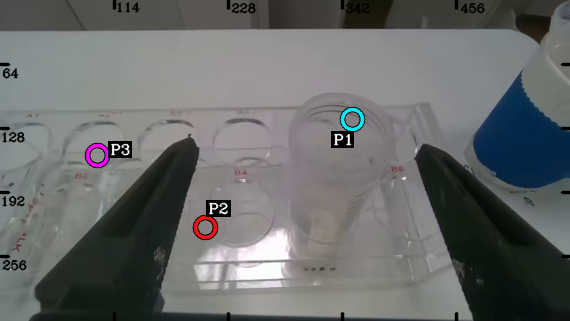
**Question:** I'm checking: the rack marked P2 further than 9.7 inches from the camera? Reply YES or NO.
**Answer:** NO.

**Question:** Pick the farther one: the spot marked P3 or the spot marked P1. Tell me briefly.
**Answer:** The spot marked P3 is farther.

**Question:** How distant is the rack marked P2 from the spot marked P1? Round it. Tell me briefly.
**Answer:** Somewhere around 5 inches.

